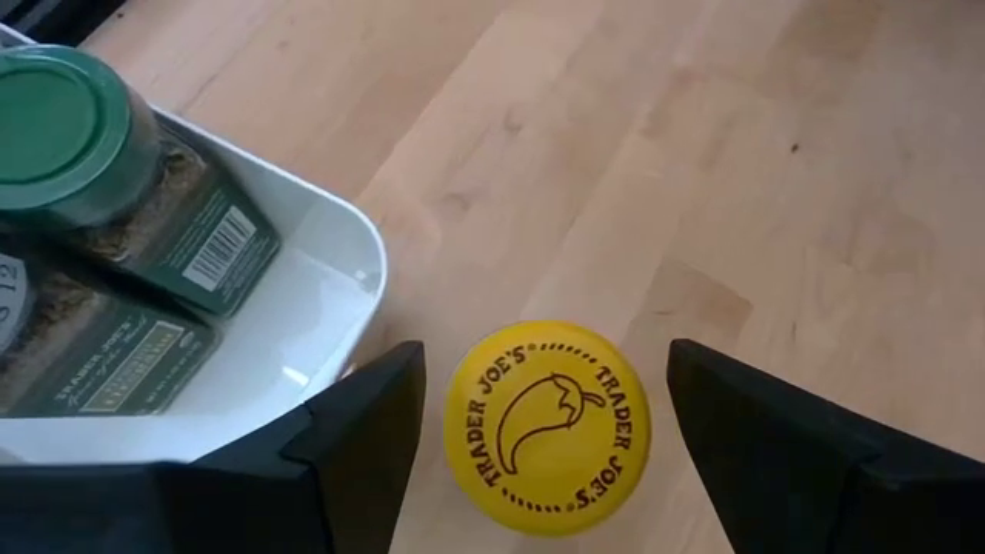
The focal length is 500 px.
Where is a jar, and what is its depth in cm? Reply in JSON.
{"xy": [111, 185], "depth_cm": 12.0}
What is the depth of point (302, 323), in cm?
21.4
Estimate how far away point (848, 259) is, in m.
0.251
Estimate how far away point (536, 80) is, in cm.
26.2
